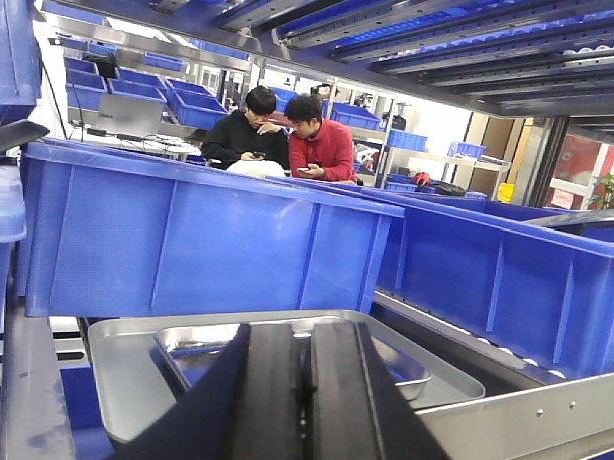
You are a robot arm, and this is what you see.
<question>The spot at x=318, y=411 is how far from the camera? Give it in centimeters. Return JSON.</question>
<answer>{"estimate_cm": 8.3}</answer>
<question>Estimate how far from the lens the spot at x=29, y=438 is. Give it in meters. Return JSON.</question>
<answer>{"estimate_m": 0.295}</answer>
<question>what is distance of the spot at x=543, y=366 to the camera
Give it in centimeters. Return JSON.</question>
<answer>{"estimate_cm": 63.2}</answer>
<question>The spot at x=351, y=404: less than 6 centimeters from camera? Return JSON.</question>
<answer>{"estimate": false}</answer>
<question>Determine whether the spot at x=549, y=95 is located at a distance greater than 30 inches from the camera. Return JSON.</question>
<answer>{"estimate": true}</answer>
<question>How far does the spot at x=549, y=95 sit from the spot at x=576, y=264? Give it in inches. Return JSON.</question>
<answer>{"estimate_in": 28.5}</answer>
